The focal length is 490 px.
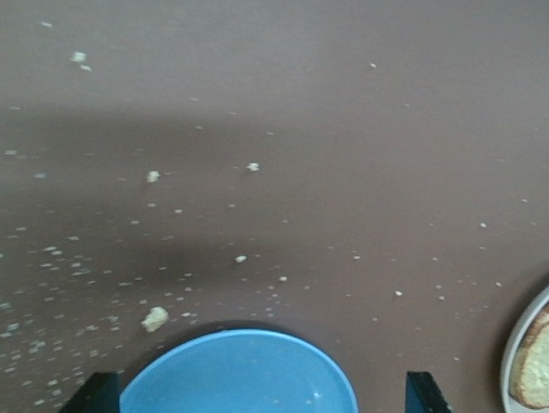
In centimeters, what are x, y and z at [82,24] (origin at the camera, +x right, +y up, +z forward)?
(-11.8, 11.1, 29.9)

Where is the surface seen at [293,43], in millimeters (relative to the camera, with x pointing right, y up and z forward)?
(13, 112, 330)

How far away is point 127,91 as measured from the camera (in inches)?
12.38

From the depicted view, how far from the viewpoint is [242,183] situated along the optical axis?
0.35 m

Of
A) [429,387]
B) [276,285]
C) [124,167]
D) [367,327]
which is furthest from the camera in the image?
[367,327]

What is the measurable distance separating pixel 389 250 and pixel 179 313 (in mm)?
170

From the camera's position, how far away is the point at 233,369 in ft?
1.22

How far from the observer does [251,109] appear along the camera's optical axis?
13.20 inches

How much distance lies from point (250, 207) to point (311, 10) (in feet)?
0.47

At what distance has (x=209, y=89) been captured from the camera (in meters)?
0.33

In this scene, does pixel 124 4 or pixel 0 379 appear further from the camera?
pixel 0 379

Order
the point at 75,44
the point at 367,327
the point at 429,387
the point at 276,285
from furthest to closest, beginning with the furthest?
the point at 367,327, the point at 276,285, the point at 75,44, the point at 429,387

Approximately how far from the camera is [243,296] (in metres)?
0.37

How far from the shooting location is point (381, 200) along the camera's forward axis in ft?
1.23

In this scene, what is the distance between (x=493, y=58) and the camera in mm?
366

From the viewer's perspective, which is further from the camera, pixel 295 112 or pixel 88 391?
pixel 295 112

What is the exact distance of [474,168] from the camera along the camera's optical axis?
1.270 ft

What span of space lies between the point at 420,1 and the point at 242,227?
0.21 meters

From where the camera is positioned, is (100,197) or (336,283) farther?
(336,283)

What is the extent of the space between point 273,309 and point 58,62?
8.96 inches

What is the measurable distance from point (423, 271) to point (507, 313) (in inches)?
4.03

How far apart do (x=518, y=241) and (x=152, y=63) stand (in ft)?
1.09

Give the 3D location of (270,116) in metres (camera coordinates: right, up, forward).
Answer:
(-0.003, 0.063, 0.339)
